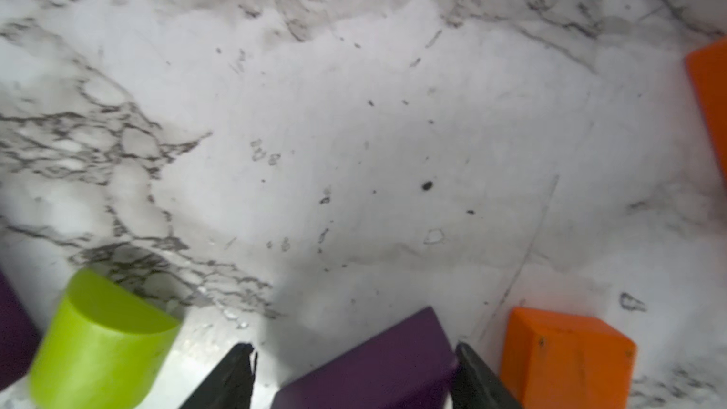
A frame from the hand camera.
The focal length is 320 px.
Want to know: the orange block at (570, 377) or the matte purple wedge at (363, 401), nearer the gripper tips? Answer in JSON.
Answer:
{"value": "matte purple wedge"}
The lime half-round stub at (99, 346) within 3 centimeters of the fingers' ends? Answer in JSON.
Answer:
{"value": false}
